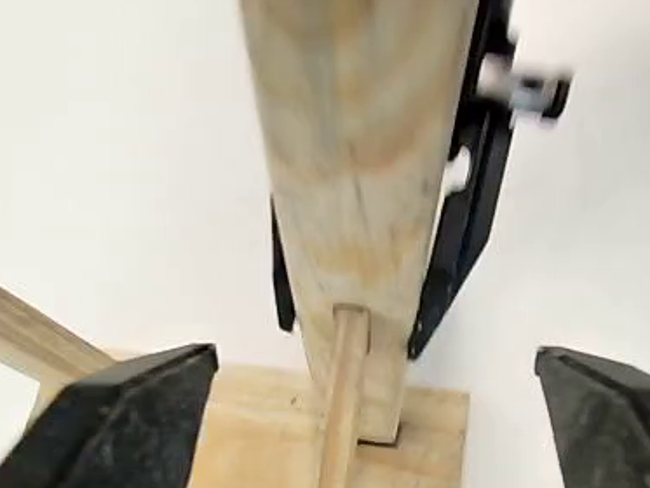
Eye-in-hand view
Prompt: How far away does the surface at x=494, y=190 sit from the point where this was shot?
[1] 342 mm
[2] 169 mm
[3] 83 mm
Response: 2

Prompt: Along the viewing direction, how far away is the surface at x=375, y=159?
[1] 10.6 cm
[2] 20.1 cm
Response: 1

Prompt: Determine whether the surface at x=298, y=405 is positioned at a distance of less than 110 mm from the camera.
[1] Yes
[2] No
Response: 2

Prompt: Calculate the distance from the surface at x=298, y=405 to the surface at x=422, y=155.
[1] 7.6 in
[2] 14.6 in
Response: 1

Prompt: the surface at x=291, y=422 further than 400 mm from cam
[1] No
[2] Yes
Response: 1

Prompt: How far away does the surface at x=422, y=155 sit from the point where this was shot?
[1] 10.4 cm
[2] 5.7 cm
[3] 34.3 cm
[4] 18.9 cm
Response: 1

